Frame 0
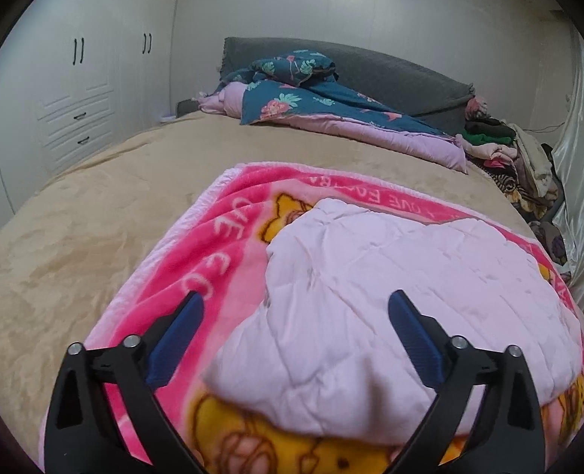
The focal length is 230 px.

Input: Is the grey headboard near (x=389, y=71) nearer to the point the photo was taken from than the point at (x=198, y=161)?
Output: no
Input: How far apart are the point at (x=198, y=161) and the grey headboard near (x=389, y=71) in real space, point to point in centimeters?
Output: 167.1cm
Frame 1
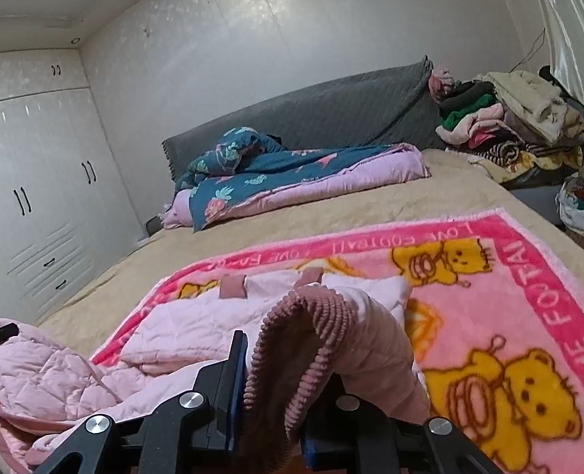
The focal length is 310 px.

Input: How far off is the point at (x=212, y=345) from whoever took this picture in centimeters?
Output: 43.6cm
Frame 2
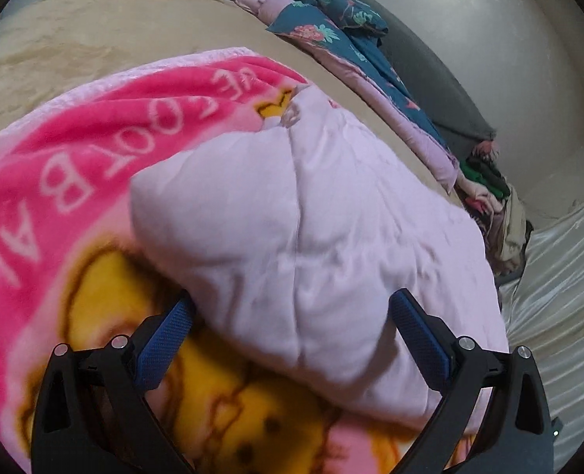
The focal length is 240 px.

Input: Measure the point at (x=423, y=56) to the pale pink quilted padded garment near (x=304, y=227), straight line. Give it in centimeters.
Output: 202.0cm
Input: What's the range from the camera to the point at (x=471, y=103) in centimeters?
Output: 136.3cm
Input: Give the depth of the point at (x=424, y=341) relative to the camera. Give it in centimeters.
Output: 7.5cm
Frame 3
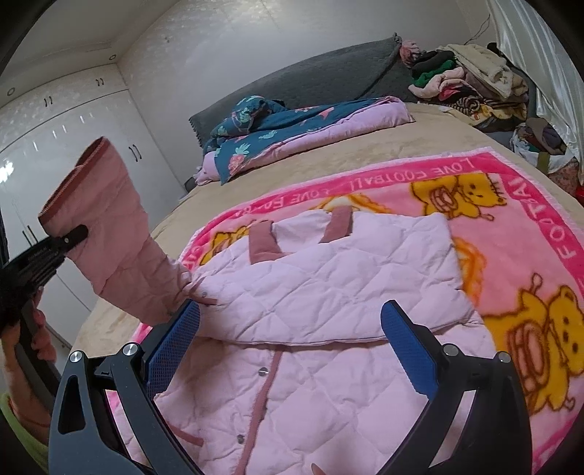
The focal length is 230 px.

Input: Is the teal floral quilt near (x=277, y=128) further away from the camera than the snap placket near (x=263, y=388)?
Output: yes
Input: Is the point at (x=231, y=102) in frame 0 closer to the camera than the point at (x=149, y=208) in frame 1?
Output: yes
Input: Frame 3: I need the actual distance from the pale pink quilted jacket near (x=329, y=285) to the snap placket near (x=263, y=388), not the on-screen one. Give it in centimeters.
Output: 16.1cm
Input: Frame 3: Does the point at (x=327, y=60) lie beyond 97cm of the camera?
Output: yes
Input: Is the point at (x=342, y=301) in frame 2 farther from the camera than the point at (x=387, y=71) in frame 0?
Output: no
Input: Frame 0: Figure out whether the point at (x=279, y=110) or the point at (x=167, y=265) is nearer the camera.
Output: the point at (x=167, y=265)
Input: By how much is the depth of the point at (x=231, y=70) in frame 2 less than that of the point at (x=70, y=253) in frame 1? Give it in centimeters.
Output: 183.1cm
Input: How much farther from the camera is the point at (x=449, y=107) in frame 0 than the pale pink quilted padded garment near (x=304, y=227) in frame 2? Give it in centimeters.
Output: 124.4cm
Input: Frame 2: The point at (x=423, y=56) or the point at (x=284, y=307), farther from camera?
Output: the point at (x=423, y=56)
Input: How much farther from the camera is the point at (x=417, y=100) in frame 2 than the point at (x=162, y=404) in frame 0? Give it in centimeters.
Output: 126.2cm
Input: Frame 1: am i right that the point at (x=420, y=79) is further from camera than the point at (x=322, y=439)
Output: yes
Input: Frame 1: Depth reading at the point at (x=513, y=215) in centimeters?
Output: 69.2cm
